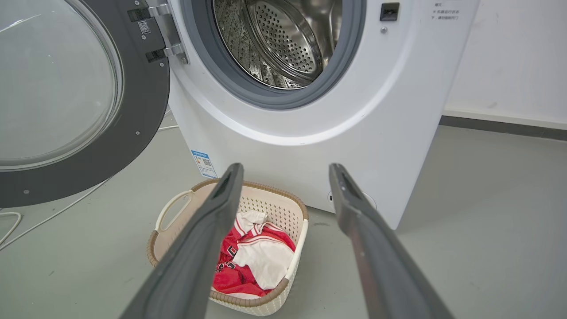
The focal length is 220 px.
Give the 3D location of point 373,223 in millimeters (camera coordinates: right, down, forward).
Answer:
(32, 23, 75)

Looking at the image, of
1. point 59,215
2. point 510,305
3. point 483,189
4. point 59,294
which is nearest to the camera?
point 510,305

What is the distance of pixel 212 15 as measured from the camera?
461mm

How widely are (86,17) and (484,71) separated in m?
1.08

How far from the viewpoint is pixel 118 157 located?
1.541 ft

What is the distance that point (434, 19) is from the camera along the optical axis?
0.851 feet

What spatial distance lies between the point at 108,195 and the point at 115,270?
0.34 m

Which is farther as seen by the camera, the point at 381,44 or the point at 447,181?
the point at 447,181

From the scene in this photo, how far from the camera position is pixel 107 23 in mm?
361

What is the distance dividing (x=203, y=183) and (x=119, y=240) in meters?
0.35

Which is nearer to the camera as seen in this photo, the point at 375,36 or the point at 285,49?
the point at 375,36

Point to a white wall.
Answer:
[510,66]

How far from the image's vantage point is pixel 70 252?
0.62 metres

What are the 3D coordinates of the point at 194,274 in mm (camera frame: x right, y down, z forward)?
(-26, 35, 64)

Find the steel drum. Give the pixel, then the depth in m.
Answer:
(283, 39), 0.745 m

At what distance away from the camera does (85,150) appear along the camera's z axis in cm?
42.2

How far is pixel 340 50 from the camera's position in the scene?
0.34 m

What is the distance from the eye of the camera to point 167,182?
0.81 m

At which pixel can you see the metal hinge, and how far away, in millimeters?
[164, 30], 439 millimeters

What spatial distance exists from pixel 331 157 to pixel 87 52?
1.575 feet
